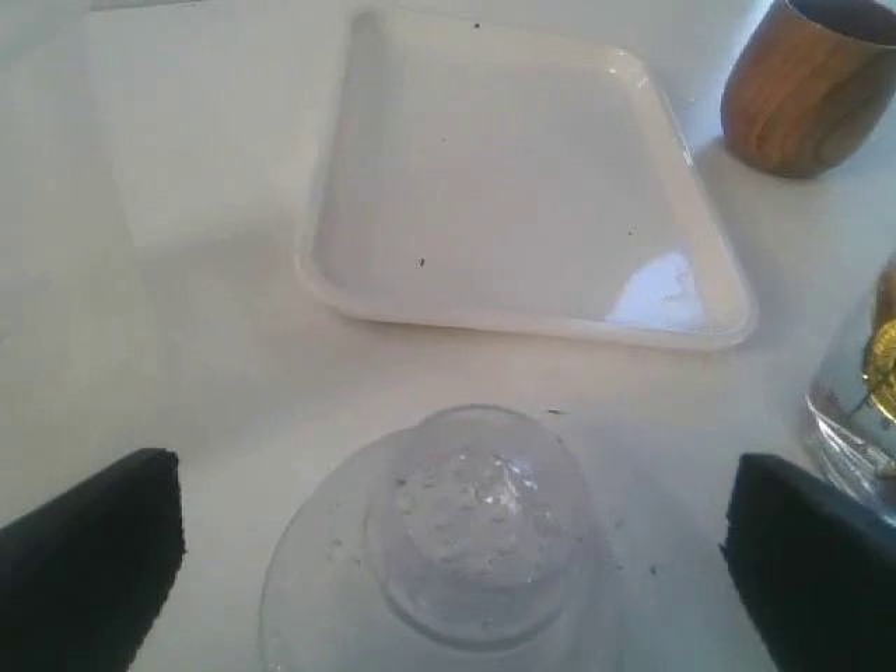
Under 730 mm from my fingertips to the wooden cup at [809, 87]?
Yes
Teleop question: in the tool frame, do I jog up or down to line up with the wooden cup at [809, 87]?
Up
